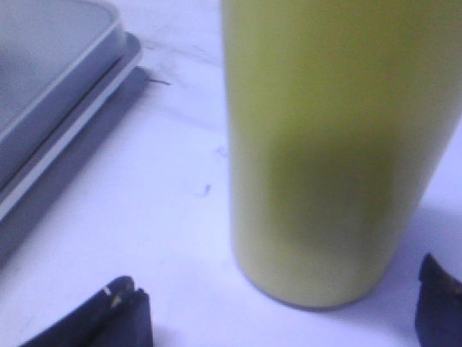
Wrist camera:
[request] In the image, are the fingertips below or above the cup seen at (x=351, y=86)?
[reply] below
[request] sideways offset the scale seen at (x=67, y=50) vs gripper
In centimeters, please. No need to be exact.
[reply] left by 9 cm
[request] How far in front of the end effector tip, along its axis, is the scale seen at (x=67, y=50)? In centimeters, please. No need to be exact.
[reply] approx. 9 cm
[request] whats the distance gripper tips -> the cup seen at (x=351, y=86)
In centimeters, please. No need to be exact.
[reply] approx. 6 cm
